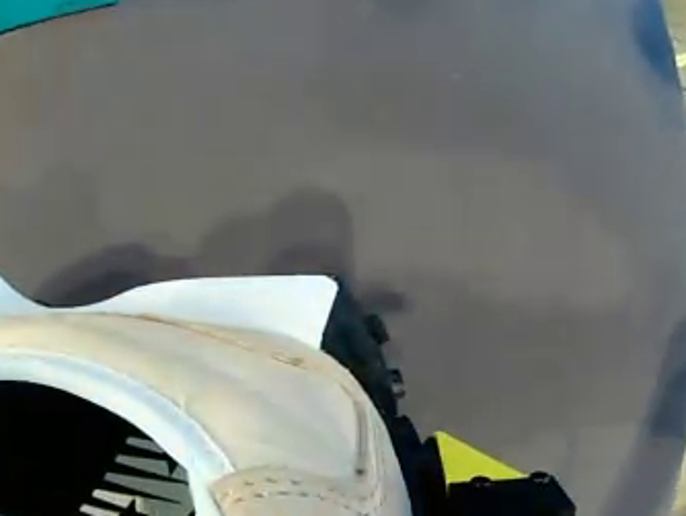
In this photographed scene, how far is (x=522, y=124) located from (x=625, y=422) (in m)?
0.32

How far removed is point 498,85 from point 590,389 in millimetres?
306

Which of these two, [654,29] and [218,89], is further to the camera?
[654,29]

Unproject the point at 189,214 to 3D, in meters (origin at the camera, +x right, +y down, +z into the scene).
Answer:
(-0.125, -0.035, 0.338)

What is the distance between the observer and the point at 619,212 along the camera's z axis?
0.37 metres

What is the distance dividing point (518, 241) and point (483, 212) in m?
0.04

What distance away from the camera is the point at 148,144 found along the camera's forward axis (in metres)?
0.34

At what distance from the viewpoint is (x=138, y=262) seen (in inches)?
13.12

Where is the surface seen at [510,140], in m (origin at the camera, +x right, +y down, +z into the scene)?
(0.149, -0.107, 0.362)

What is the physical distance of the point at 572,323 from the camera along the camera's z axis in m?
0.36

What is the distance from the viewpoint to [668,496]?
0.36m

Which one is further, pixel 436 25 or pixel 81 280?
pixel 436 25

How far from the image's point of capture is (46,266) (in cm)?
32.6

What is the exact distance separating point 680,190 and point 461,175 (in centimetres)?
27.7

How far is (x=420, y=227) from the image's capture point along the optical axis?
13.86 inches

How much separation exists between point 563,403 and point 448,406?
0.12 meters

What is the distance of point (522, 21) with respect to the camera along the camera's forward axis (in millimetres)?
369

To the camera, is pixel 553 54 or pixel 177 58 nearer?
pixel 177 58

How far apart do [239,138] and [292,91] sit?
60mm

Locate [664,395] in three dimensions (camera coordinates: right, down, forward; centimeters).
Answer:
(34.9, 15.3, 36.4)

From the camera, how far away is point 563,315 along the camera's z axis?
14.11 inches
